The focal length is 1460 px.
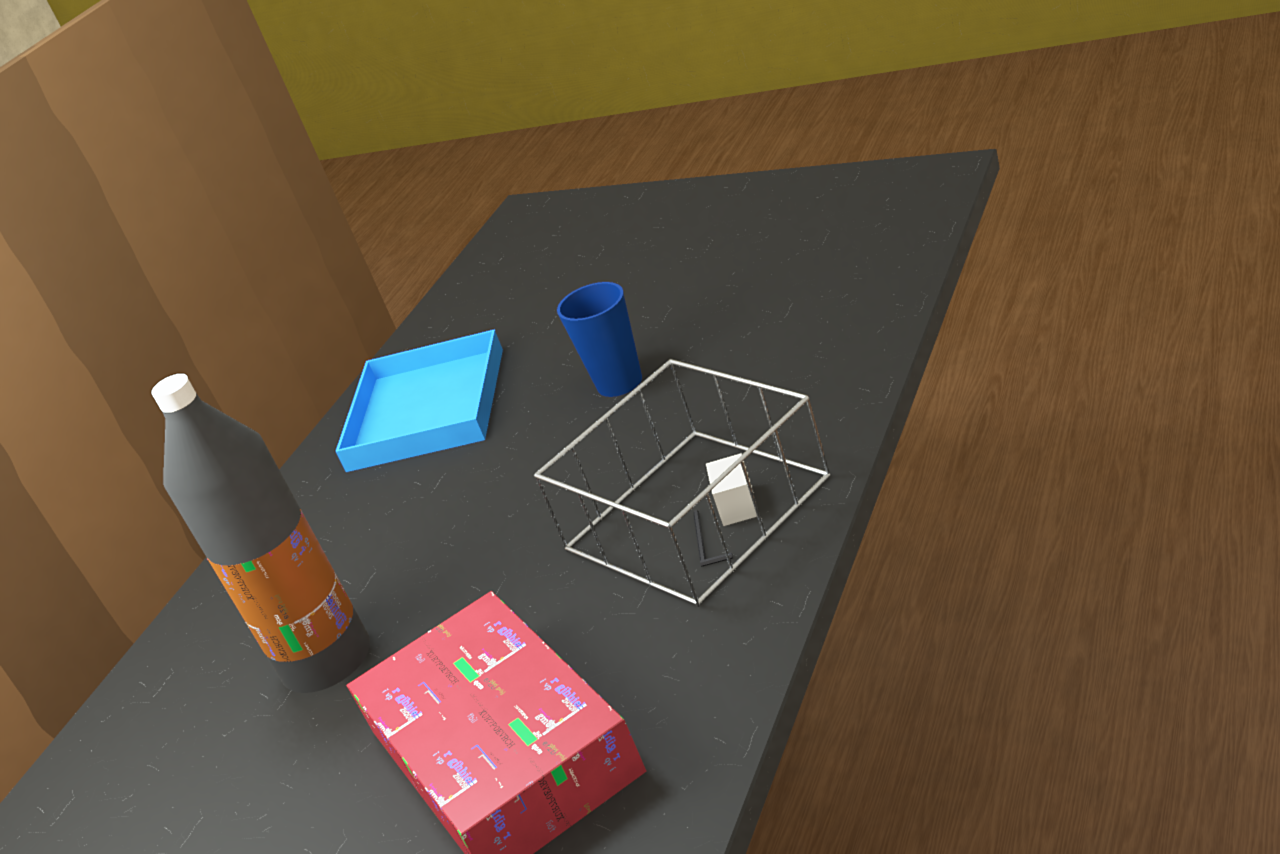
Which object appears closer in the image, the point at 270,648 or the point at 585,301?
the point at 270,648

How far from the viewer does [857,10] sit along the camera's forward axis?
3.788 meters

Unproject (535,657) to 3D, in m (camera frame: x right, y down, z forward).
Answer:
(-0.083, 0.184, 1.164)

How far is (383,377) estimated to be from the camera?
1.738 meters

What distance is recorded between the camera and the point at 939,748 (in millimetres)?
1990

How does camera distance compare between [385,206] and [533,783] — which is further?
[385,206]

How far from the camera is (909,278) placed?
1578mm

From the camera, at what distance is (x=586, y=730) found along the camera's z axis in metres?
1.081

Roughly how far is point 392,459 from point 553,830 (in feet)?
1.979

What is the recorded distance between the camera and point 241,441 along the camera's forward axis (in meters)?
1.195

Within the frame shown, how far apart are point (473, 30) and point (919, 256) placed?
282.3cm

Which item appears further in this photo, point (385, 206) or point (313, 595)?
point (385, 206)

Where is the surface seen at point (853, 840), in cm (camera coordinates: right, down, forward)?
(28.0, 54.2, 190.9)

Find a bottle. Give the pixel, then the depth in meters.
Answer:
(258, 542), 1.215 meters

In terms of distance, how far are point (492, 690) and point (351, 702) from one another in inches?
7.61

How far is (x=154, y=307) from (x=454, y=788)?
1.040 m

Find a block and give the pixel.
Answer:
[731,492]

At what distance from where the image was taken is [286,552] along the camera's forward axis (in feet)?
4.048

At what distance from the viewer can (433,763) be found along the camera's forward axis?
1100 mm
